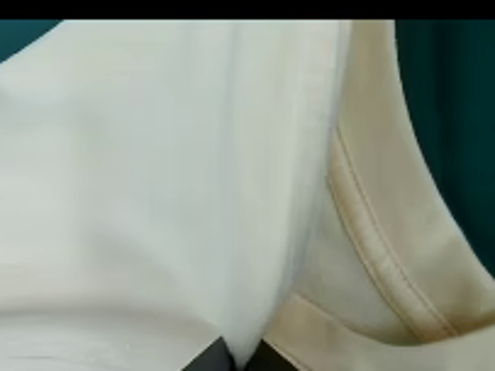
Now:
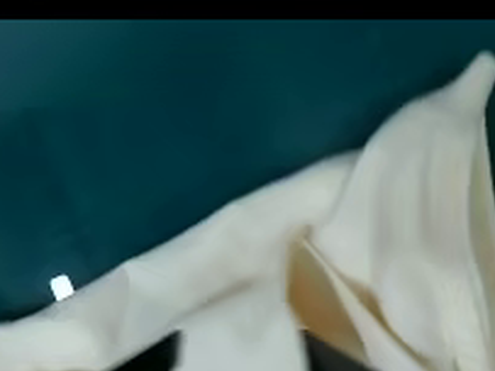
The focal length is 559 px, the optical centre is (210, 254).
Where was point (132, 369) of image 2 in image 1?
on the gripper
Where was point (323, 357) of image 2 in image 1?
on the gripper
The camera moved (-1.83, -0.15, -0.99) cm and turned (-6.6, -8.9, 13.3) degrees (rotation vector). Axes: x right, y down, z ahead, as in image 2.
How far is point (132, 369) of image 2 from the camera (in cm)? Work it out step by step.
Same point in image 1: it moves with the camera, so can't triangulate
Estimated depth ≈ 13.8 cm
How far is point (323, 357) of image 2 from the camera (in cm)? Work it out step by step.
Same point in image 1: it moves with the camera, so can't triangulate
Estimated depth ≈ 14.2 cm
